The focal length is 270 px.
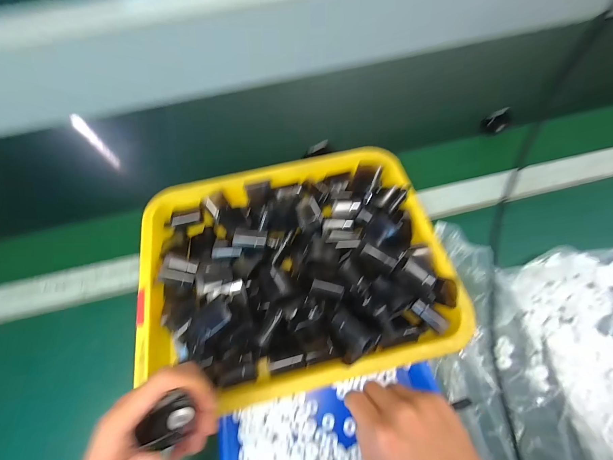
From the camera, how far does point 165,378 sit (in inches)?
7.38

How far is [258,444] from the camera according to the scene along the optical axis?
30.2cm

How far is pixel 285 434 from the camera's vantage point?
1.014ft

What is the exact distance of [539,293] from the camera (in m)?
0.375

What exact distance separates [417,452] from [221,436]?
0.672ft

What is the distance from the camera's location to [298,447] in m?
0.302

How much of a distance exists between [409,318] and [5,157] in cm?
135.5

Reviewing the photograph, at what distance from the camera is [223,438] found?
29.4 centimetres

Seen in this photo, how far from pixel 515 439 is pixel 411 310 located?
6.86 inches

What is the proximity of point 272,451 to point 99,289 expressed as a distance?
1.088ft

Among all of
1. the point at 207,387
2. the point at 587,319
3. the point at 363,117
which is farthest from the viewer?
the point at 363,117

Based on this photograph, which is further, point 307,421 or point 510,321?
point 510,321

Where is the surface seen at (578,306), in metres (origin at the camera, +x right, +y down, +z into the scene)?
(0.355, 0.100, 0.362)

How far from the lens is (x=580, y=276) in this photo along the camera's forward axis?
1.257ft

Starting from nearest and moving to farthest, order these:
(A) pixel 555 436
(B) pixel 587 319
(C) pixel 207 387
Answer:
(C) pixel 207 387 → (A) pixel 555 436 → (B) pixel 587 319

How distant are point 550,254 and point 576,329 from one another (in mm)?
100

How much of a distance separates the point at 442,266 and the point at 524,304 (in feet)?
0.455

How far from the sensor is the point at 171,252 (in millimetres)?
352

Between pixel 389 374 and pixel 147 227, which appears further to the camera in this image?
pixel 147 227

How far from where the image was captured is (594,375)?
1.100ft

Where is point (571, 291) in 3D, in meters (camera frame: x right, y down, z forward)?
(0.360, 0.083, 0.377)

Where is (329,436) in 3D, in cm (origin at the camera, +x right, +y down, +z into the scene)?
(2.5, 23.5, 30.8)
